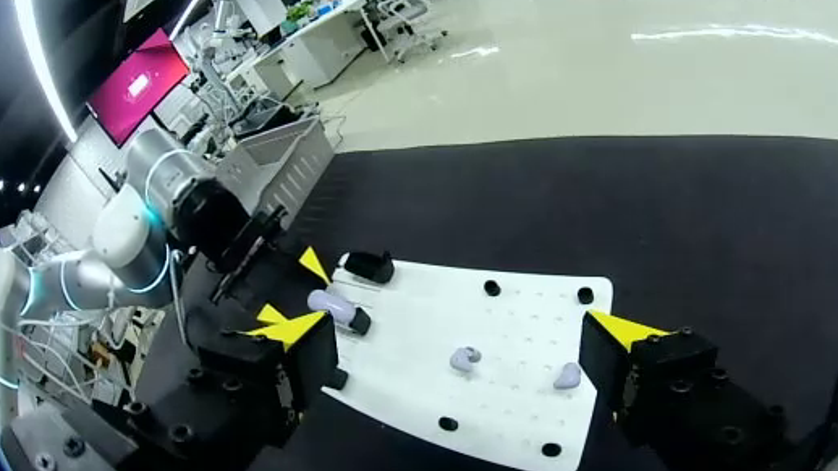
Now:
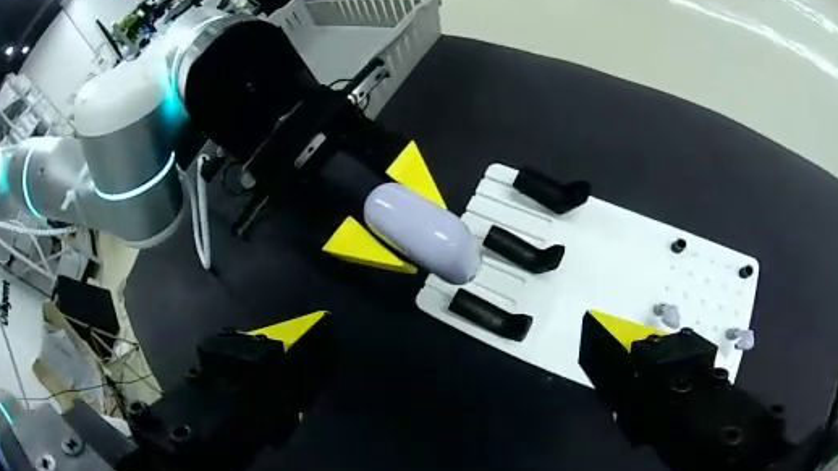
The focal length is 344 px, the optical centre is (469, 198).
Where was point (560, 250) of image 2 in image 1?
[360, 311]
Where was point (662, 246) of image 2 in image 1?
[477, 293]
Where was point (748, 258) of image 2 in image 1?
[590, 279]
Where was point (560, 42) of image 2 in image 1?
[517, 120]
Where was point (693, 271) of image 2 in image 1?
[514, 309]
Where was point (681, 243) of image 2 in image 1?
[493, 285]
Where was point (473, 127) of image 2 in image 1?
[340, 227]
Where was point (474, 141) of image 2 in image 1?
[339, 238]
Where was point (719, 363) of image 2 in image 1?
[556, 407]
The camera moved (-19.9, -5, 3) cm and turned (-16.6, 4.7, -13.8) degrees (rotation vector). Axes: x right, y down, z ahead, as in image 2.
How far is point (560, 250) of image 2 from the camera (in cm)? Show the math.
Same point in image 1: (360, 311)
Lens distortion: too large to triangulate
Depth by eye ≈ 25.4 cm
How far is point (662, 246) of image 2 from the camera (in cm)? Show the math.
Same point in image 1: (477, 293)
Lens distortion: too large to triangulate
Depth by eye ≈ 27.0 cm
